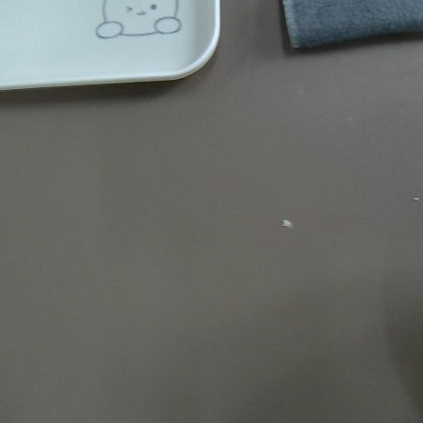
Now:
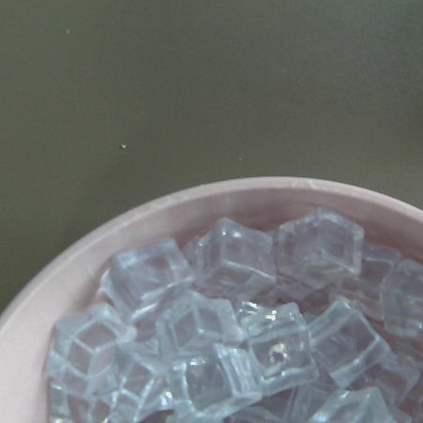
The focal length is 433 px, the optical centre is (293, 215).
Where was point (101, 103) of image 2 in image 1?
[388, 169]
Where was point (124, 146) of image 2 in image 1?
[417, 199]
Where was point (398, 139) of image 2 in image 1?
out of view
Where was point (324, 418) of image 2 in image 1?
out of view
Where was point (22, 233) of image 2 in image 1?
[352, 286]
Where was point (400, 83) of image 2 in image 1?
out of view
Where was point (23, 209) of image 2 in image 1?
[348, 267]
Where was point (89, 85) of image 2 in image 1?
[375, 157]
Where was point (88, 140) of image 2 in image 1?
[385, 201]
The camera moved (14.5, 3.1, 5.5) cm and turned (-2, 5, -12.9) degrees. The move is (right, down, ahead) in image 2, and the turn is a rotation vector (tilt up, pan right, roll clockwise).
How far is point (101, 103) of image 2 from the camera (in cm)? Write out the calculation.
In image 1: (388, 169)
Lens distortion: small
Corrected for the turn = (388, 169) rotated by (2, -5, 12.9) degrees = (359, 173)
Parallax in x = 359 − 101 = 258 px
Pixels from centre = 359 − 293 = 66 px
Depth = (focal length × move right − pixels from centre × move ahead) ÷ parallax = (433 × 14.5 − 66 × 5.5) ÷ 258 = (6278.5 − 363) ÷ 258 = 5915.5 ÷ 258 = 22.9 cm
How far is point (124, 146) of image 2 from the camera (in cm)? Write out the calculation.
In image 1: (417, 199)
Lens distortion: small
Corrected for the turn = (417, 199) rotated by (2, -5, 12.9) degrees = (379, 208)
Parallax in x = 379 − 124 = 255 px
Pixels from centre = 379 − 293 = 86 px
Depth = (focal length × move right − pixels from centre × move ahead) ÷ parallax = (433 × 14.5 − 86 × 5.5) ÷ 255 = (6278.5 − 473) ÷ 255 = 5805.5 ÷ 255 = 22.8 cm
